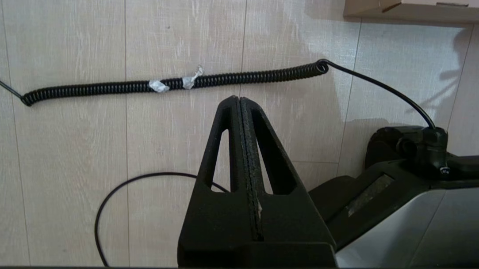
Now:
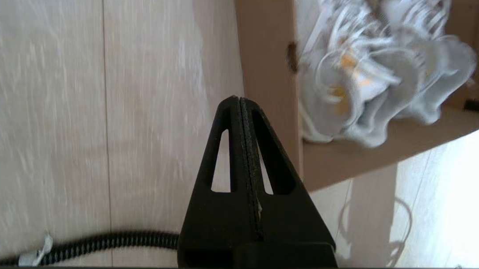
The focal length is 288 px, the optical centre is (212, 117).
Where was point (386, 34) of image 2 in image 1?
out of view
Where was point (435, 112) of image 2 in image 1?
out of view
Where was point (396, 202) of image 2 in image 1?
out of view
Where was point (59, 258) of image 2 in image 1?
[216, 82]
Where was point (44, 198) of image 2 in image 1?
[214, 37]
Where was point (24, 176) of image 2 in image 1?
[207, 17]
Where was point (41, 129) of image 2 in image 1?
out of view
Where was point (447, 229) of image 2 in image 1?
out of view
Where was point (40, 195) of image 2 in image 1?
[213, 34]
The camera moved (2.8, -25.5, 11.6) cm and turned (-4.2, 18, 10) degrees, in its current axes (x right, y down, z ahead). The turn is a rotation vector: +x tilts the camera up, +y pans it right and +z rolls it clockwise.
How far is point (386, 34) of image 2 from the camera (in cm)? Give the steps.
Same point in image 1: out of view, so can't triangulate
Estimated depth: about 35.0 cm
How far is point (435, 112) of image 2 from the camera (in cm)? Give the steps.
Same point in image 1: out of view, so can't triangulate
Estimated depth: about 35.1 cm
